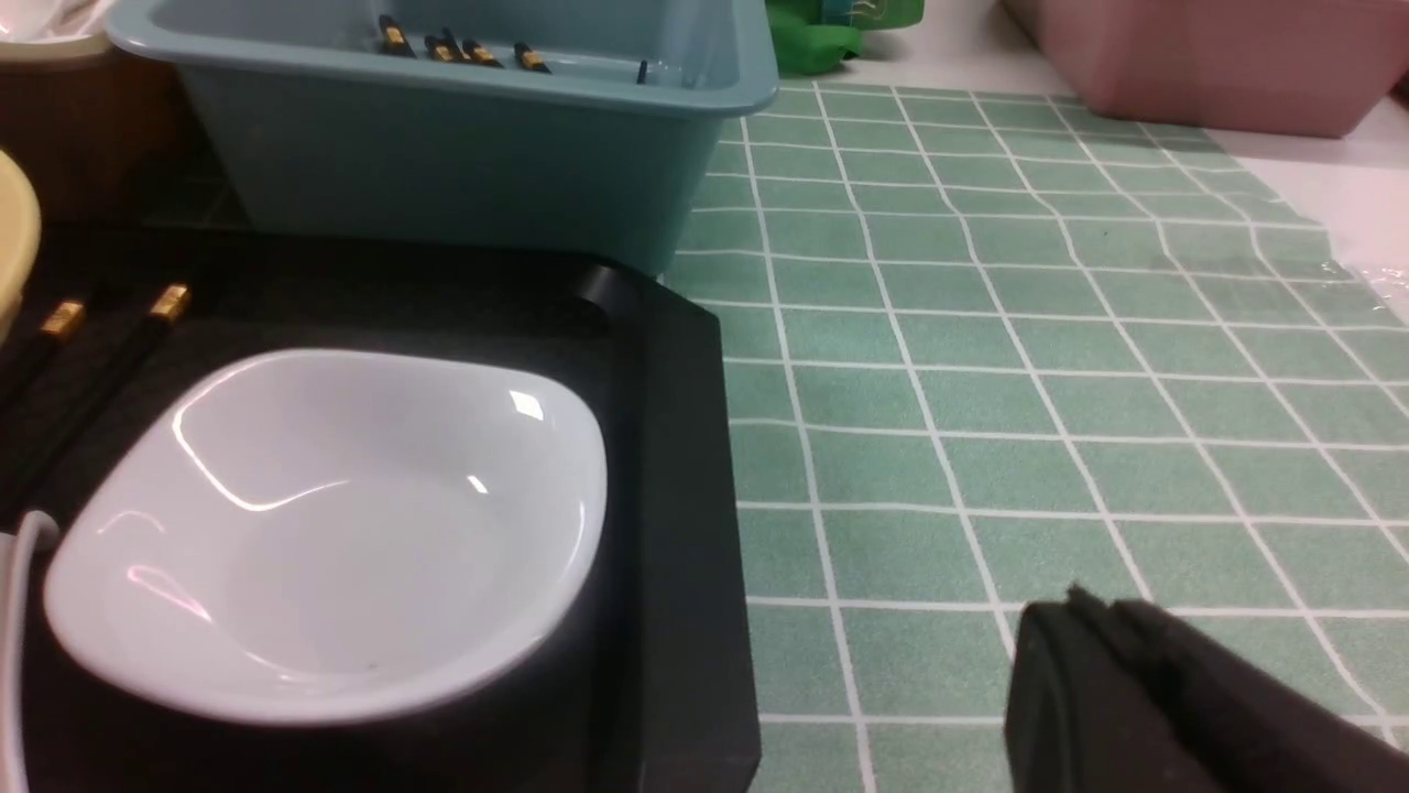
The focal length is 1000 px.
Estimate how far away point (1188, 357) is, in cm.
42.0
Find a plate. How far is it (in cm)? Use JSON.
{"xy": [330, 518], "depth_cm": 29.4}
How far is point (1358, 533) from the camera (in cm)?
34.2
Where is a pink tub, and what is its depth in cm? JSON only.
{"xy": [1211, 54], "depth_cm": 59.8}
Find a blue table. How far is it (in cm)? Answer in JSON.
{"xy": [992, 384], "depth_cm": 39.1}
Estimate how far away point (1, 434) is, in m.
0.31
